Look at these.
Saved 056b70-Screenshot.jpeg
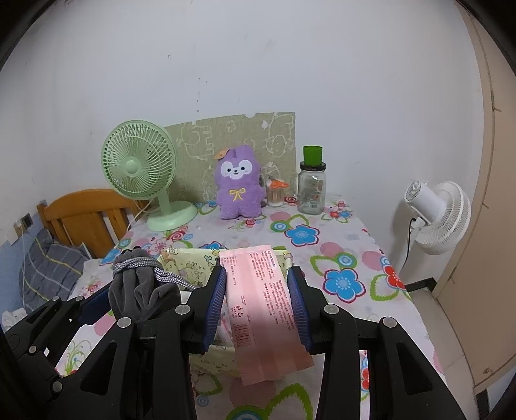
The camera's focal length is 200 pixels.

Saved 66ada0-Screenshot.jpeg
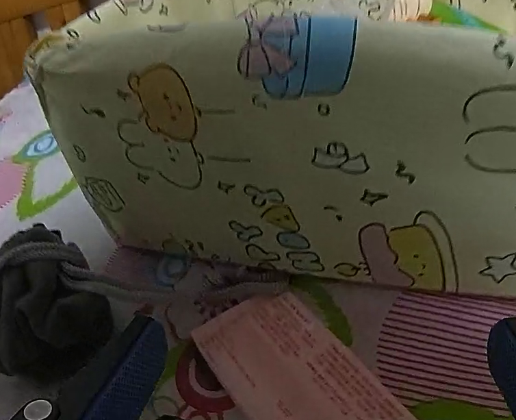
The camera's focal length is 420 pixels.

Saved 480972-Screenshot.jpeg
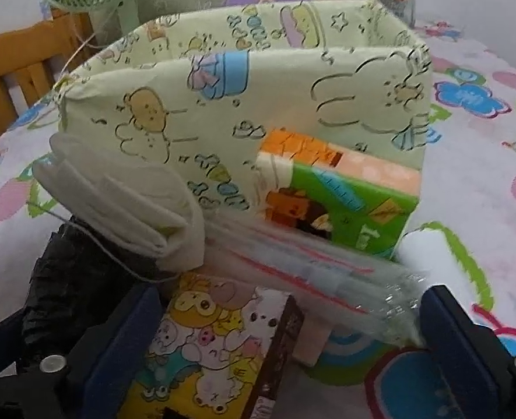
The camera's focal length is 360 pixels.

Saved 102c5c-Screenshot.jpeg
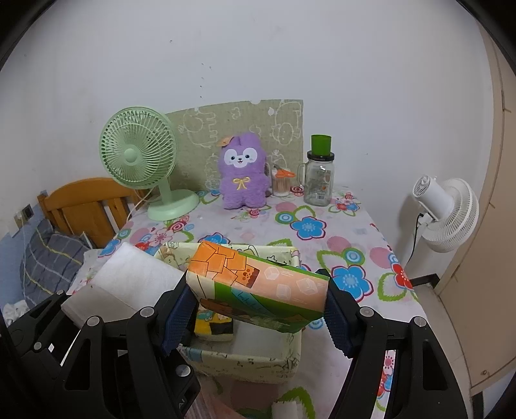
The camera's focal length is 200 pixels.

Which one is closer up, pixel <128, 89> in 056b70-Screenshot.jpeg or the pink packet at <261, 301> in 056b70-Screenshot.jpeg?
The pink packet at <261, 301> in 056b70-Screenshot.jpeg.

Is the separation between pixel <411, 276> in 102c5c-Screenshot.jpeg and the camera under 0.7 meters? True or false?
False.

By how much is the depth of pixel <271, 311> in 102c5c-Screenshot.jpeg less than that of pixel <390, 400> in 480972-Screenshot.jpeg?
0.034 meters.

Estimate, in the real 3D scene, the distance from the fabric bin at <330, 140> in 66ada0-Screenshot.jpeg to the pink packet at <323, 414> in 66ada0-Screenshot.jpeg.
0.080 meters.

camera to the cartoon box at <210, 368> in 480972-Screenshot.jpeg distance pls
0.120 meters.

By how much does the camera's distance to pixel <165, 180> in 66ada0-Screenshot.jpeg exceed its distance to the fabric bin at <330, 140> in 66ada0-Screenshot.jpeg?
0.032 meters.

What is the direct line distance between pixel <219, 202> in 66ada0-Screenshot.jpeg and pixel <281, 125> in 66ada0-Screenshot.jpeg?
0.041 meters.

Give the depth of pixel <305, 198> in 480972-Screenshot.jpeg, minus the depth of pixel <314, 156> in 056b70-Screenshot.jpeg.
-0.332 meters.

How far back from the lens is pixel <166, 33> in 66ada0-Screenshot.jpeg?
0.105 meters.

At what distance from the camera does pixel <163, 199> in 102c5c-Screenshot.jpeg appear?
0.567 meters.

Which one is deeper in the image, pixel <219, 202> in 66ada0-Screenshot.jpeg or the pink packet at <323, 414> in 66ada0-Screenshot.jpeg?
Pixel <219, 202> in 66ada0-Screenshot.jpeg.

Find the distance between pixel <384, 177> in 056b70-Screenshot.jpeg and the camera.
0.639 meters.

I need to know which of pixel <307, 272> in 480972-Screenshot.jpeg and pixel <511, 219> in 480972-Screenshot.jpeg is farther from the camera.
Pixel <511, 219> in 480972-Screenshot.jpeg.

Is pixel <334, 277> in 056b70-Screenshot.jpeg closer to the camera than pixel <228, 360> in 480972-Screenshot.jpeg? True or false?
False.

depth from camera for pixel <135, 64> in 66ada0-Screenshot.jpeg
0.110 meters.

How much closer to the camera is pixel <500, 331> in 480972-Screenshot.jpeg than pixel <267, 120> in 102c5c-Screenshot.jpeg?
0.417 meters.

